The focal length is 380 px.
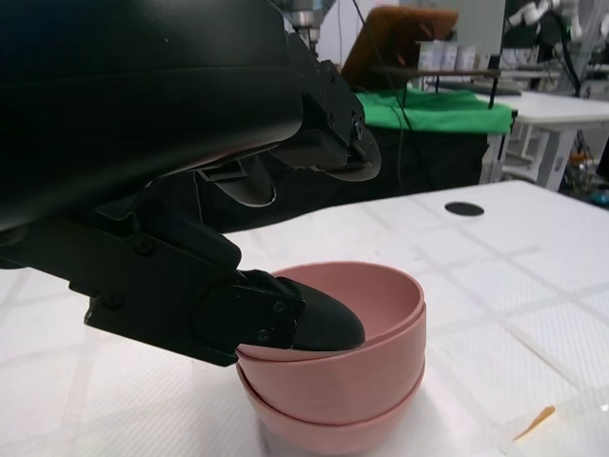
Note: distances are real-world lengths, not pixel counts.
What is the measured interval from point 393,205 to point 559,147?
0.95m

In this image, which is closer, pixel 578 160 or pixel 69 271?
pixel 69 271

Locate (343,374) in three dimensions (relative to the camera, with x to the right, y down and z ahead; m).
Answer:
(0.015, 0.067, 0.173)

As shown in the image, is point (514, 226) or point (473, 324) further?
point (514, 226)

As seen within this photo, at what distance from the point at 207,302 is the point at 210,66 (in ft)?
0.20

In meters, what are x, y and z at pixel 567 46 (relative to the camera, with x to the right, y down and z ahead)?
(1.458, -1.032, 2.110)

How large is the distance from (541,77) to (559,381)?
2.63 meters

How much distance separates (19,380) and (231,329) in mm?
276

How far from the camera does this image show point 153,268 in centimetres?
9.5

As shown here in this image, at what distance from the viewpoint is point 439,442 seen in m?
0.24

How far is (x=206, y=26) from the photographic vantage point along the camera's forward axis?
2.80 inches

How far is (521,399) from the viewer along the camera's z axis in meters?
0.27

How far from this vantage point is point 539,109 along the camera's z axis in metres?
1.19

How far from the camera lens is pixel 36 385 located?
279 mm

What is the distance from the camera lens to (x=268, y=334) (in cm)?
11.5

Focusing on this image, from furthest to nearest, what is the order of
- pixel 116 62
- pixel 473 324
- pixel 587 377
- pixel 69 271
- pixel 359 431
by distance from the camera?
pixel 473 324 > pixel 587 377 > pixel 359 431 > pixel 69 271 > pixel 116 62

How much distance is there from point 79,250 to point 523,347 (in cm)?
33.7

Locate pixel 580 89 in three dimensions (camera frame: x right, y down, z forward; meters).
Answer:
(1.570, -0.808, 2.160)

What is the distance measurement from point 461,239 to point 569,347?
0.663ft

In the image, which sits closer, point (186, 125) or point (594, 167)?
point (186, 125)

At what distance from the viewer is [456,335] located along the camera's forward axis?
0.33 metres

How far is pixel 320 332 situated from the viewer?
128 millimetres

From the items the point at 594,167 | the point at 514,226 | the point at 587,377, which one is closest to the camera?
the point at 587,377
